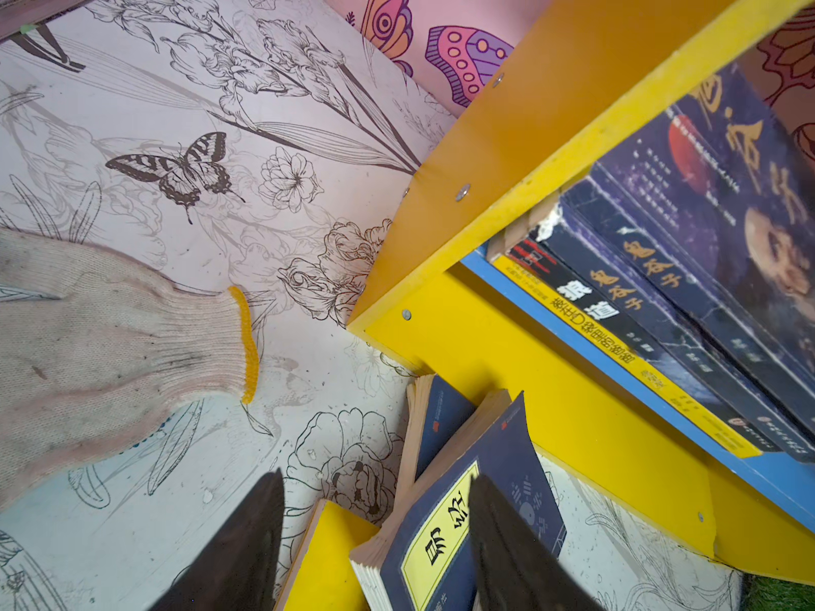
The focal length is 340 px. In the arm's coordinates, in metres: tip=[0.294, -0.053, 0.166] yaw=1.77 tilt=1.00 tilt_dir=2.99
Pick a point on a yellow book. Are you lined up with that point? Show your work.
Yellow book: pixel (321, 582)
Where the gripper would land, going straight down: (262, 483)
Offset right in the image ≈ 0.036 m
Offset up in the image ≈ -0.048 m
Image right, in the arm's axes = (cos(yaw), sin(yaw)) = (cos(1.77), sin(1.77)) = (-0.198, 0.980)
Image up, in the arm's axes = (-sin(yaw), cos(yaw)) = (-0.980, -0.198)
Move = offset right · image right + offset up · image up = 0.036 · (-0.198, 0.980) + (-0.048) · (-0.980, -0.198) = (0.040, 0.045) m
Goal = tip + move = (0.294, -0.053) + (0.040, 0.045) = (0.334, -0.008) m
Length of the move = √(0.040² + 0.045²) = 0.060 m
Lined up (within 0.02 m)? 0.060 ≥ 0.02, so no
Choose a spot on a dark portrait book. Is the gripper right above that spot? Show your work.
Dark portrait book: pixel (718, 213)
Where the gripper would land, going straight down: (262, 483)
Offset right in the image ≈ 0.148 m
Offset up in the image ≈ 0.106 m
Image right, in the arm's axes = (cos(yaw), sin(yaw)) = (cos(1.77), sin(1.77)) = (-0.198, 0.980)
Image up, in the arm's axes = (-sin(yaw), cos(yaw)) = (-0.980, -0.198)
Move = offset right · image right + offset up · image up = 0.148 · (-0.198, 0.980) + 0.106 · (-0.980, -0.198) = (-0.133, 0.124) m
Goal = tip + move = (0.294, -0.053) + (-0.133, 0.124) = (0.161, 0.071) m
Length of the move = √((-0.133)² + 0.124²) = 0.182 m
Lined up (within 0.02 m)? 0.182 ≥ 0.02, so no
